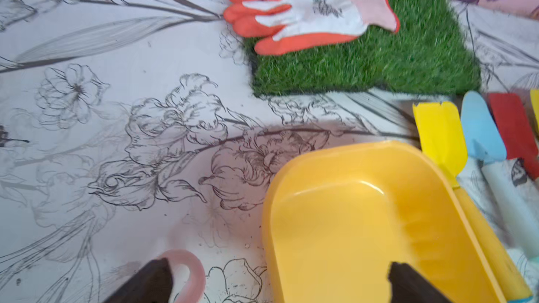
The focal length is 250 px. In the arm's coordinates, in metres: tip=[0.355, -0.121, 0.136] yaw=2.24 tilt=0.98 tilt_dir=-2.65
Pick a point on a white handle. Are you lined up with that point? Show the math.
White handle: pixel (525, 230)
Where the gripper would land, going straight down: (244, 276)
Offset right in the image ≈ 0.278 m
Offset up in the image ≈ 0.037 m
Image right, in the arm's axes = (cos(yaw), sin(yaw)) = (cos(2.24), sin(2.24)) = (-0.620, 0.784)
Image up, in the arm's axes = (-sin(yaw), cos(yaw)) = (-0.784, -0.620)
Move = offset right · image right + offset up · image up = 0.278 · (-0.620, 0.784) + 0.037 · (-0.784, -0.620) = (-0.201, 0.195) m
Target = tip + move = (0.355, -0.121) + (-0.201, 0.195) = (0.154, 0.074) m
Length of the move = √((-0.201)² + 0.195²) = 0.280 m
Lined up (within 0.02 m)? 0.280 ≥ 0.02, so no
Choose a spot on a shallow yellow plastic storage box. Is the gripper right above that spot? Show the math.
Shallow yellow plastic storage box: pixel (361, 205)
Where the gripper would land, going straight down: (244, 276)
Offset right in the image ≈ 0.111 m
Offset up in the image ≈ 0.059 m
Image right, in the arm's axes = (cos(yaw), sin(yaw)) = (cos(2.24), sin(2.24)) = (-0.620, 0.784)
Image up, in the arm's axes = (-sin(yaw), cos(yaw)) = (-0.784, -0.620)
Move = offset right · image right + offset up · image up = 0.111 · (-0.620, 0.784) + 0.059 · (-0.784, -0.620) = (-0.115, 0.050) m
Target = tip + move = (0.355, -0.121) + (-0.115, 0.050) = (0.240, -0.071) m
Length of the move = √((-0.115)² + 0.050²) = 0.125 m
Lined up (within 0.02 m)? 0.125 ≥ 0.02, so no
